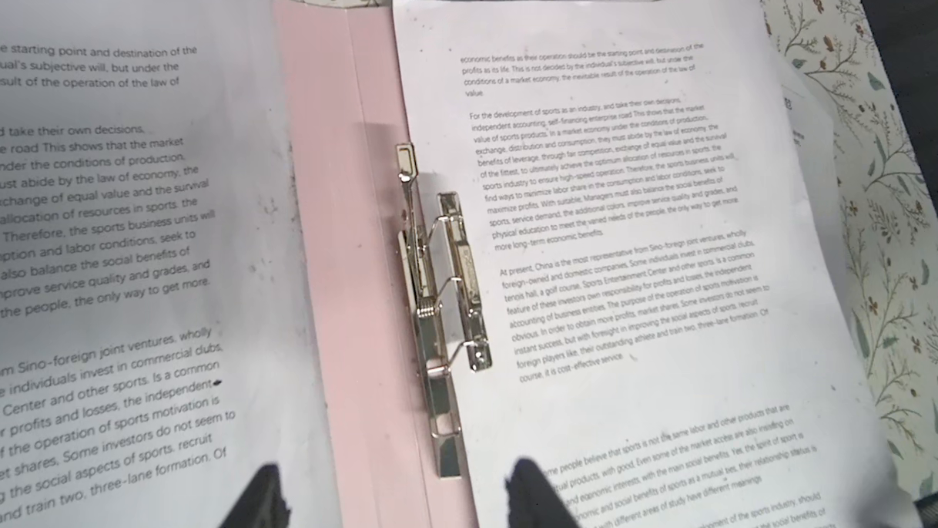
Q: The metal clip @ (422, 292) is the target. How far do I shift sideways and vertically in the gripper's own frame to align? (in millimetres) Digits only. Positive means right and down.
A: (14, 47)
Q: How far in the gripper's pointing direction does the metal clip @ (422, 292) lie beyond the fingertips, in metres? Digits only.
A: 0.120
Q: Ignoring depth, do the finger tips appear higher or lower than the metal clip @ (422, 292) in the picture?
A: lower
